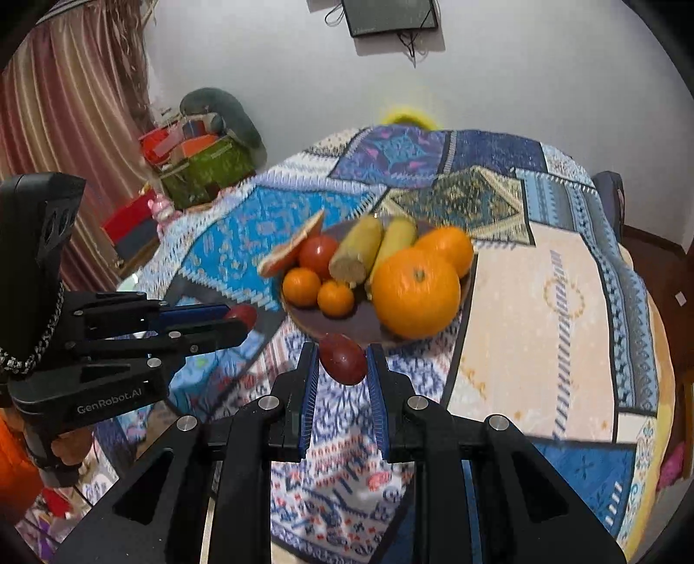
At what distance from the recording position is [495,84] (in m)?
0.772

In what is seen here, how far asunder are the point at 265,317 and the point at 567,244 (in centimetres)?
37.7

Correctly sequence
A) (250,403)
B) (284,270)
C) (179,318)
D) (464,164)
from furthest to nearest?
1. (464,164)
2. (284,270)
3. (179,318)
4. (250,403)

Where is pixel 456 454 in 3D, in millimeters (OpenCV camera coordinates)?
(31, 44, 56)

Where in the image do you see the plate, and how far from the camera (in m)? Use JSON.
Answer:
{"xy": [347, 323], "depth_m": 0.244}

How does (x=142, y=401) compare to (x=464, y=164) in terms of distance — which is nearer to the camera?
(x=142, y=401)

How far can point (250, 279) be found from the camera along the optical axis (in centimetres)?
32.5

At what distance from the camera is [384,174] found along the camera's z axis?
0.464 metres

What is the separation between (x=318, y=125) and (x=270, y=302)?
1334 mm

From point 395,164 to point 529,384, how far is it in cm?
44.5

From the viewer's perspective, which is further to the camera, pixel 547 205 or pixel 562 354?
pixel 547 205

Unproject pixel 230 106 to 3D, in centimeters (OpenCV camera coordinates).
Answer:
(-61.6, -103.4, 118.4)

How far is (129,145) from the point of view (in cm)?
112.2

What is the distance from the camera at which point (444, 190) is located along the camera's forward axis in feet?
1.203

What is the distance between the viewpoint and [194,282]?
34.4 cm

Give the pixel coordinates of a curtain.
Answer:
(65,130)

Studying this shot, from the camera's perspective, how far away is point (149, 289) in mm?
363

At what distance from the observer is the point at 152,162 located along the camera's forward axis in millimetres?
1217

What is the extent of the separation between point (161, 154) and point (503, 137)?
1658mm
